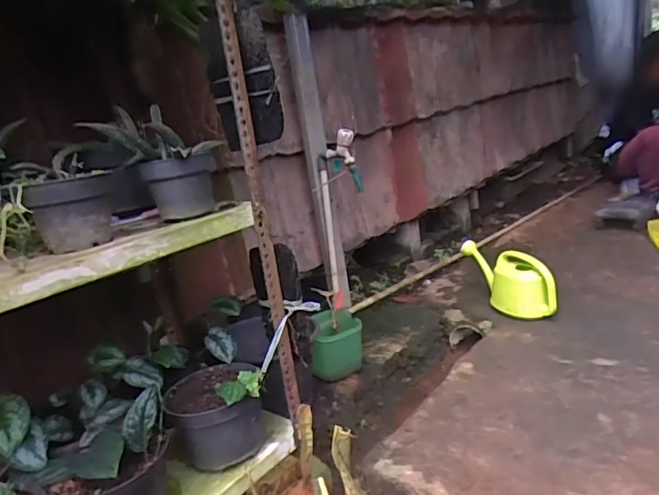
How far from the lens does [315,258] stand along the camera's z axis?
166.3 cm

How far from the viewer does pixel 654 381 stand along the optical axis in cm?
125.4

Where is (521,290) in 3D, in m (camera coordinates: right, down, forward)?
(0.634, 0.140, 1.632)

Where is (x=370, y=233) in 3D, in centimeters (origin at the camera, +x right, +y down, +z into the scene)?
(16.2, -5.4, 195.5)

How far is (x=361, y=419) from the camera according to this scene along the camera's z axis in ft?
4.50

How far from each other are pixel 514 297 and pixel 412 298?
15.74 inches

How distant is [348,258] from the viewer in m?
2.01

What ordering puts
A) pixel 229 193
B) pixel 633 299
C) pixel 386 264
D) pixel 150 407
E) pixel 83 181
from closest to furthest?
1. pixel 83 181
2. pixel 150 407
3. pixel 229 193
4. pixel 633 299
5. pixel 386 264

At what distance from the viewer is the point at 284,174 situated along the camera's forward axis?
146.0 cm

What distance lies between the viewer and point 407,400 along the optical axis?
5.183ft

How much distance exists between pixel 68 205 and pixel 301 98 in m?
0.91

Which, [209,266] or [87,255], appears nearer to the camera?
[87,255]

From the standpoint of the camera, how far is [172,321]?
1170mm

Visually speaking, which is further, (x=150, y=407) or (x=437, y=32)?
(x=437, y=32)

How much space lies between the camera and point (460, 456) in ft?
3.52

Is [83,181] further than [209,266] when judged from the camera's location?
No

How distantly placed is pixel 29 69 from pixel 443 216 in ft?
6.46

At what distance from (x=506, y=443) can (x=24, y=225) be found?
100.7 centimetres

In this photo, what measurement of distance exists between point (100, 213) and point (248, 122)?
277 millimetres

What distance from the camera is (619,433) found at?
1.09 meters

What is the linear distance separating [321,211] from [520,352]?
0.73 meters

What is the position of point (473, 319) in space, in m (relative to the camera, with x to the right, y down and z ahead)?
(0.514, 0.258, 1.765)

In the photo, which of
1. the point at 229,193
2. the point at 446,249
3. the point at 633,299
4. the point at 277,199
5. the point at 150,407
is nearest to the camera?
the point at 150,407
